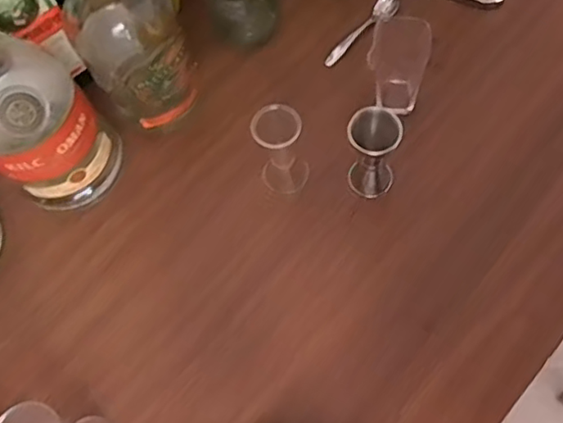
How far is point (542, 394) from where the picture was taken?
3.813ft

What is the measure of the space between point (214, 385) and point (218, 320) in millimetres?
56

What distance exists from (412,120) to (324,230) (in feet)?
0.469

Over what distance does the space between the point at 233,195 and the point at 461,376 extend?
0.850 feet

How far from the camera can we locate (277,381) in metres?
0.480

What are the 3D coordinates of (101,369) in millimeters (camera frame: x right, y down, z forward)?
(-151, 132, 502)

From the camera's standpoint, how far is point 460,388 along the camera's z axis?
46.4 cm

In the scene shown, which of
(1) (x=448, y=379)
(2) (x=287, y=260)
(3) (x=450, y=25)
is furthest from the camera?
(3) (x=450, y=25)

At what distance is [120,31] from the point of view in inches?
18.75

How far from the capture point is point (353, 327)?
0.489 m

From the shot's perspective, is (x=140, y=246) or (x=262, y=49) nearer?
(x=140, y=246)

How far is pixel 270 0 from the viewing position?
2.058 feet

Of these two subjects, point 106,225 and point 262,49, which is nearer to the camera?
point 106,225

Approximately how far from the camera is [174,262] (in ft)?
1.766

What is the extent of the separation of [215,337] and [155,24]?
267mm

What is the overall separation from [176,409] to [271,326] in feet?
0.330

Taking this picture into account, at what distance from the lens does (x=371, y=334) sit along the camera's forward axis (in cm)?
48.6

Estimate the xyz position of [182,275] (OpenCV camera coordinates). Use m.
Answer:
(-0.088, 0.058, 0.533)

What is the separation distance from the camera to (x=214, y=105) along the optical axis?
58.4cm

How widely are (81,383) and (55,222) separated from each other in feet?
0.491

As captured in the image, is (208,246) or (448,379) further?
(208,246)

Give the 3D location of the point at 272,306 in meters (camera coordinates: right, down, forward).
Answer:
(-0.007, 0.082, 0.509)

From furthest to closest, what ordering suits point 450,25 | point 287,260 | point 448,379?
point 450,25 → point 287,260 → point 448,379
